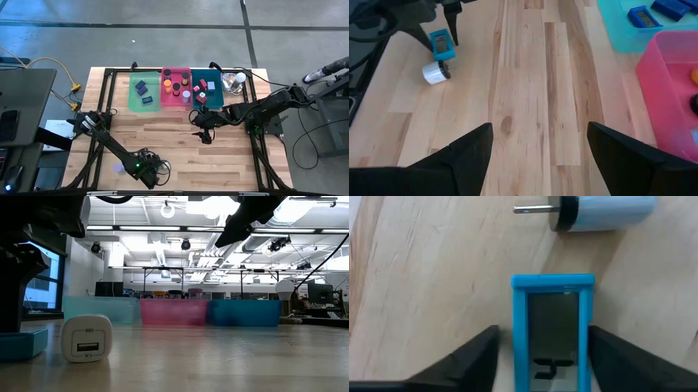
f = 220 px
the spot at pixel column 396, row 319 vs the spot at pixel column 639, row 363 nearer: the spot at pixel column 639, row 363
the spot at pixel column 650, row 342 vs the white plug-in charger at pixel column 608, row 201 nearer: the white plug-in charger at pixel column 608, row 201
the spot at pixel column 646, row 252 camera range: 9.4 cm
distance between the white plug-in charger at pixel column 608, row 201 and the spot at pixel column 650, row 342: 6.4 cm
line length the spot at pixel column 639, row 363 to the spot at pixel column 406, row 222: 10.5 cm
the spot at pixel column 406, row 222 depth estimate: 9.6 cm
the spot at pixel column 639, row 245 camera distance: 9.4 cm
the spot at pixel column 366, row 218 depth value: 9.6 cm
